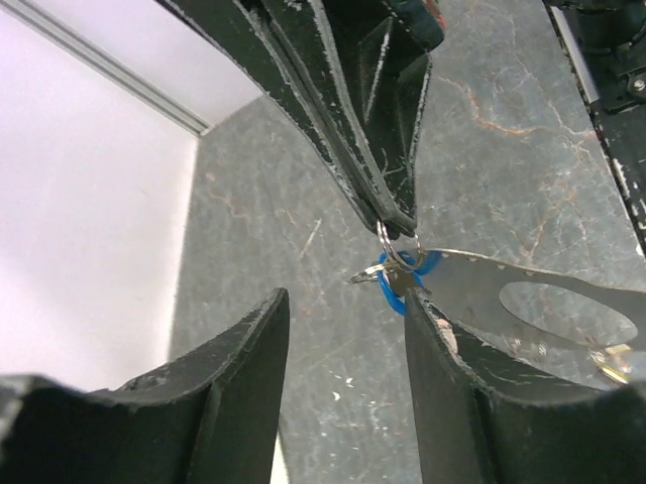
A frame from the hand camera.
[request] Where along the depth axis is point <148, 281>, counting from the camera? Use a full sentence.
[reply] From where the picture was taken, point <148, 281> is about 0.812 metres away.
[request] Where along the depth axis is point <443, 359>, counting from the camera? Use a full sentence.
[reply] From where the picture was taken, point <443, 359> is about 0.087 metres away.
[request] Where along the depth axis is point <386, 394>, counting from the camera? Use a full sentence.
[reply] From where the picture was taken, point <386, 394> is about 0.484 metres away.
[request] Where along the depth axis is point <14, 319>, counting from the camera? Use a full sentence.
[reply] From where the picture was taken, point <14, 319> is about 0.636 metres away.
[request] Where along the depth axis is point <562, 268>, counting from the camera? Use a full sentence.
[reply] From where the picture was taken, point <562, 268> is about 0.415 metres away.
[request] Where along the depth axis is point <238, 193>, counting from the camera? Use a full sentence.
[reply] From where the picture was taken, point <238, 193> is about 0.809 metres away.
